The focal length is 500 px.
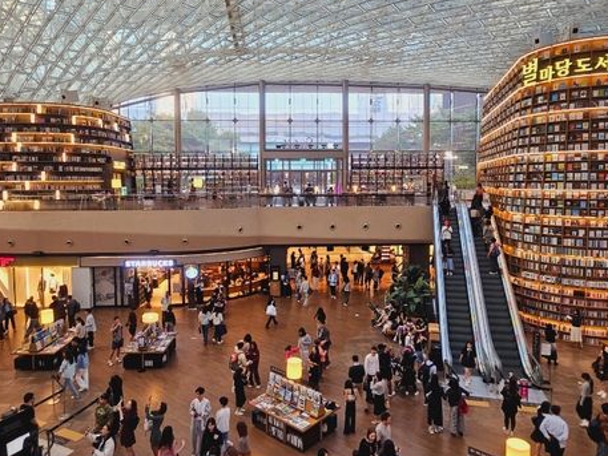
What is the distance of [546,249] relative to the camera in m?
15.5

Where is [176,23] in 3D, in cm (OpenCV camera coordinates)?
(-668, -1074, 2565)

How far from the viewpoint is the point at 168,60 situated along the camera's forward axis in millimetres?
31013

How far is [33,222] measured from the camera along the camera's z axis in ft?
60.9

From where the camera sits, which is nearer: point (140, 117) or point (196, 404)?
point (196, 404)

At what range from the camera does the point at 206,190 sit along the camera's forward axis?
2099 cm

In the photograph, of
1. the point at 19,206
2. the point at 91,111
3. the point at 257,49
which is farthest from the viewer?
the point at 257,49

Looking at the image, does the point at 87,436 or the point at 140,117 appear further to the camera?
the point at 140,117

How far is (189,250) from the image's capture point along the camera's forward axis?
1974 centimetres

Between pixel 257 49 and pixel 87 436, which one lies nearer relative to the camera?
pixel 87 436

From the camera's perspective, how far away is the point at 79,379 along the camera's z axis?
37.2ft

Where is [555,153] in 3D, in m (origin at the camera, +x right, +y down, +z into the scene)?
(7.66, -2.28, 14.98)

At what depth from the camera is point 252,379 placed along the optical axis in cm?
1156

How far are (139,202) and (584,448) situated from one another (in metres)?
16.1

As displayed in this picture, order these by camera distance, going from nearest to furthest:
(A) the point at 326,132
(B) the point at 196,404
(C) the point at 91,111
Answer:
(B) the point at 196,404
(C) the point at 91,111
(A) the point at 326,132

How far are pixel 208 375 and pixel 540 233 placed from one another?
1088 centimetres

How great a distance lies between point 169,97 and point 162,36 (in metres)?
14.4

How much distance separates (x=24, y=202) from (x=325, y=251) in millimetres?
16492

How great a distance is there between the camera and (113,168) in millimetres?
24680

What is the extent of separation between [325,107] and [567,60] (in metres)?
27.1

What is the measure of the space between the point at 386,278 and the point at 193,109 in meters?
24.3

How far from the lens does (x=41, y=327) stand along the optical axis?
14.3 metres

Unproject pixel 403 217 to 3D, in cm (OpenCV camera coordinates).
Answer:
(426, -47, 2107)
